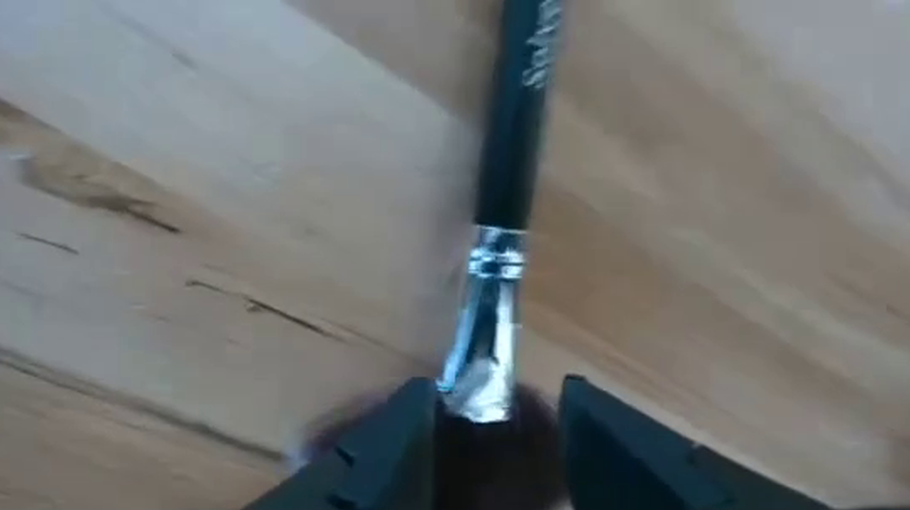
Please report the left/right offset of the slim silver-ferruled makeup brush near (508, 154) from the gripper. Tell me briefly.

About 0.1 centimeters to the right.

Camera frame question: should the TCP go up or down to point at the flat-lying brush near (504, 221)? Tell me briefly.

Up, in the image.

